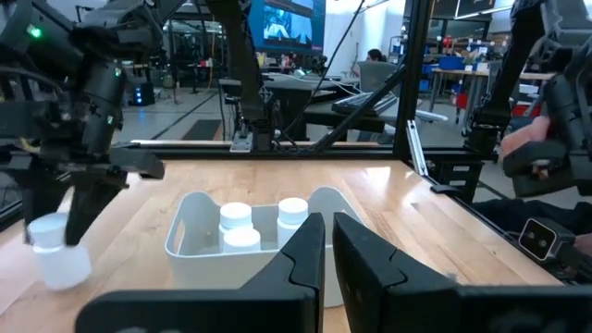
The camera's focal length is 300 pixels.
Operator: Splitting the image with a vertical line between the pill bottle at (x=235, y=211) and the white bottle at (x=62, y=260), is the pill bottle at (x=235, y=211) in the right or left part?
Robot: right
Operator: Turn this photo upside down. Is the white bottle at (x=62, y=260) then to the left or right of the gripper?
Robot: right
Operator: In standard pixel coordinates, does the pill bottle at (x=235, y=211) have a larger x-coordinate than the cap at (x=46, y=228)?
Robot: yes
